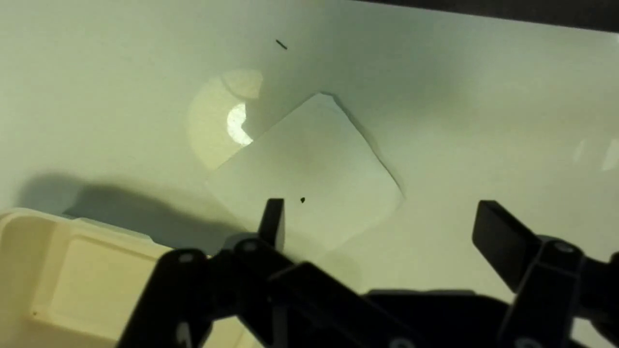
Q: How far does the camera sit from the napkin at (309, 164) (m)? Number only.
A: 0.286
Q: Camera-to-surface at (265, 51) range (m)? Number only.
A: 0.257
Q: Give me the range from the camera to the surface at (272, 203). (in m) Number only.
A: 0.150
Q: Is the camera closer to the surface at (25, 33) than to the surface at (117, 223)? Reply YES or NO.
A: YES
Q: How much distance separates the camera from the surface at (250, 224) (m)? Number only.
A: 0.299
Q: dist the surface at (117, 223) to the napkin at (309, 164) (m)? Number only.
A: 0.163
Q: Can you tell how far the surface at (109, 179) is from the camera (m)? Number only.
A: 0.276
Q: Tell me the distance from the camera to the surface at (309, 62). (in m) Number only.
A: 0.262
